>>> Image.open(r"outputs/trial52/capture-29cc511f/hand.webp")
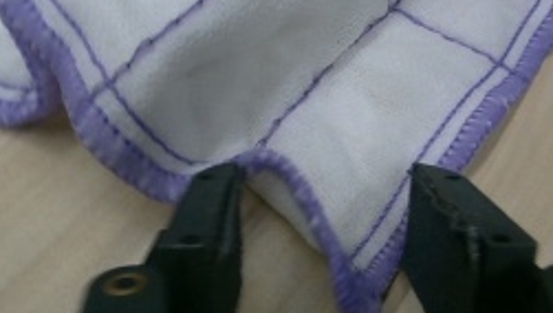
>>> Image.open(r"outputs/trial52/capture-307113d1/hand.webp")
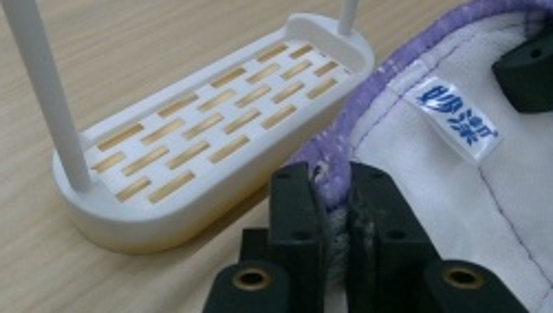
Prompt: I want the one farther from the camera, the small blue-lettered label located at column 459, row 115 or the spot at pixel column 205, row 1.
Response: Checking the small blue-lettered label located at column 459, row 115 against the spot at pixel column 205, row 1, the farther from the camera turns out to be the spot at pixel column 205, row 1.

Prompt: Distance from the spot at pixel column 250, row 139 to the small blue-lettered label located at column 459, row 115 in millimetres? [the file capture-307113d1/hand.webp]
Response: Going straight from the small blue-lettered label located at column 459, row 115 to the spot at pixel column 250, row 139 covers 118 mm.

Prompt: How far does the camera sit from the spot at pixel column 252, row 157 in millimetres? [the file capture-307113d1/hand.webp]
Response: By my estimate, the spot at pixel column 252, row 157 is 199 mm from the camera.

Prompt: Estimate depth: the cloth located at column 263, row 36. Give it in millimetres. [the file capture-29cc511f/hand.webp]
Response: The range from the camera to the cloth located at column 263, row 36 is 101 mm.

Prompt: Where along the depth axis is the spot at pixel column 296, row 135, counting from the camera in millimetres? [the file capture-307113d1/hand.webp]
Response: The z-distance from the camera to the spot at pixel column 296, row 135 is 215 mm.

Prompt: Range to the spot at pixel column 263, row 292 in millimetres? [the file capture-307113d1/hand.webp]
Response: From where the picture was taken, the spot at pixel column 263, row 292 is about 65 mm away.

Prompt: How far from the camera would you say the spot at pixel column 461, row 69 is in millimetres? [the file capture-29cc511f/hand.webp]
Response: The spot at pixel column 461, row 69 sits 136 mm from the camera.

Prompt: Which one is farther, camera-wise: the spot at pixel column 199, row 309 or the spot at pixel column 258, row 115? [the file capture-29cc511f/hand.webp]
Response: Between the spot at pixel column 199, row 309 and the spot at pixel column 258, row 115, the object deeper in the scene is the spot at pixel column 258, row 115.

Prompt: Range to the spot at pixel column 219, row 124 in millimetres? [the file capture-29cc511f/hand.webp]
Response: By my estimate, the spot at pixel column 219, row 124 is 101 mm from the camera.

